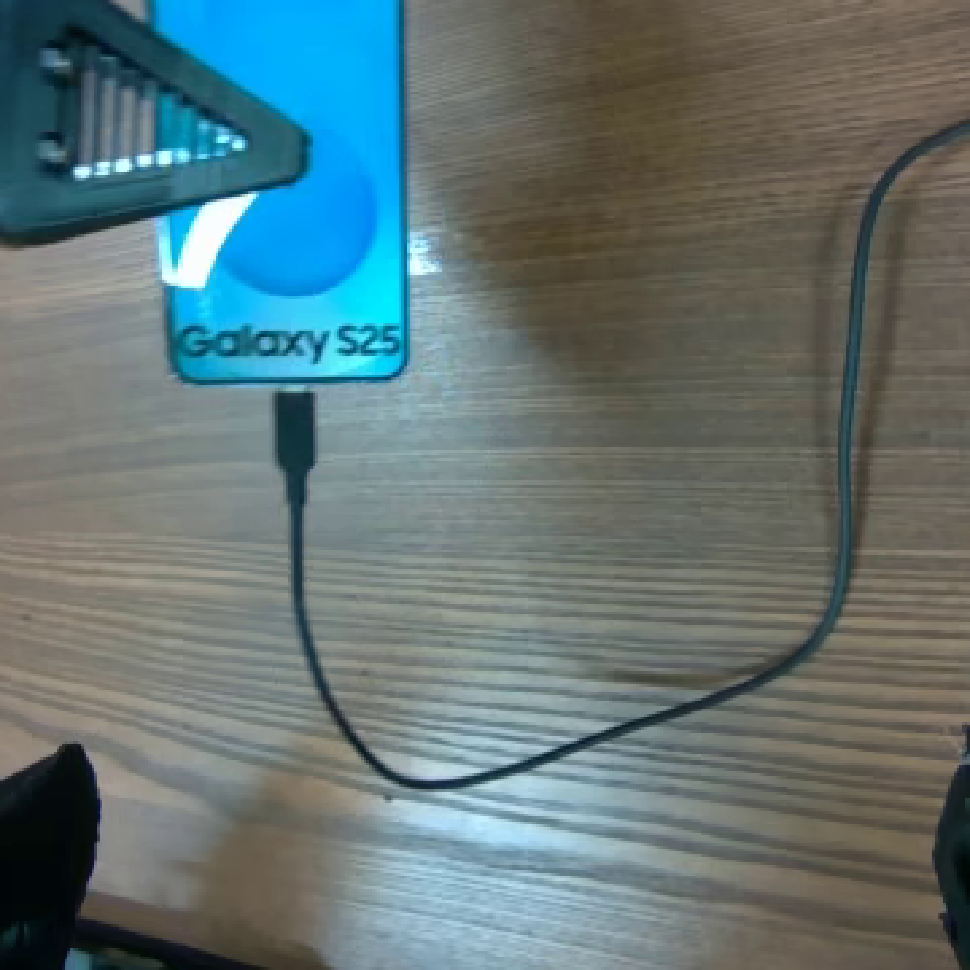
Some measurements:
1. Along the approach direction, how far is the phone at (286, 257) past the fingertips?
That'd be 184 millimeters.
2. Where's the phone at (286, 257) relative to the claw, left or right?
Going by the photo, left.
